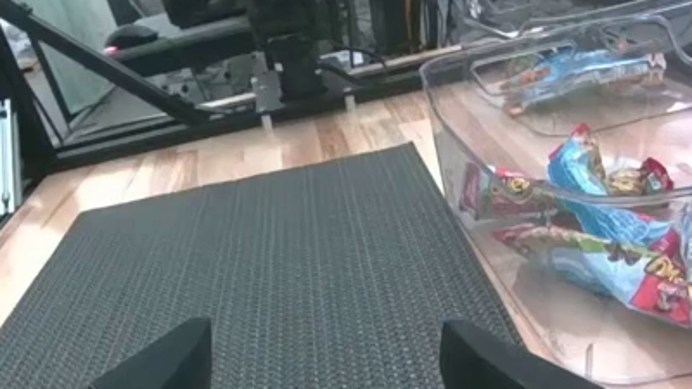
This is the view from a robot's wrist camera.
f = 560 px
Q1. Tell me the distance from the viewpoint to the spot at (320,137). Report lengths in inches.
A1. 25.9 inches

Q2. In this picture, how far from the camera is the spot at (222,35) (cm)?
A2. 116.2 centimeters

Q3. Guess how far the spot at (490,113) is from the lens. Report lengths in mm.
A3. 628 millimeters

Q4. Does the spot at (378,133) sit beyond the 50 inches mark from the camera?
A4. No

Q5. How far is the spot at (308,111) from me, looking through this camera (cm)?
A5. 72.5 centimeters

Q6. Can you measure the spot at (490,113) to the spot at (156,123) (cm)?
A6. 43.2 centimeters

